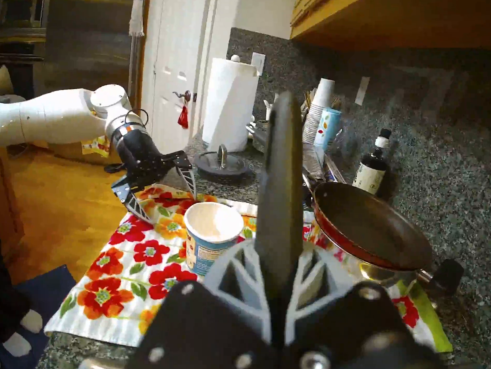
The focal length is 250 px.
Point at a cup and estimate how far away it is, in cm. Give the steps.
Location: (213, 223)
Endpoints: (186, 251), (230, 207)
Span in the image = sqrt((230 - 186)^2 + (251 - 207)^2) = 62 px
Real span ≈ 9.4 cm
Depth = focal length * real span / span in the image = 250 * 9.4 / 62 = 37.9 cm
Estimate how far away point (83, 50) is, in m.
1.90
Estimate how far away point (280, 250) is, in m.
0.09
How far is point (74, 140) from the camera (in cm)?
47.7
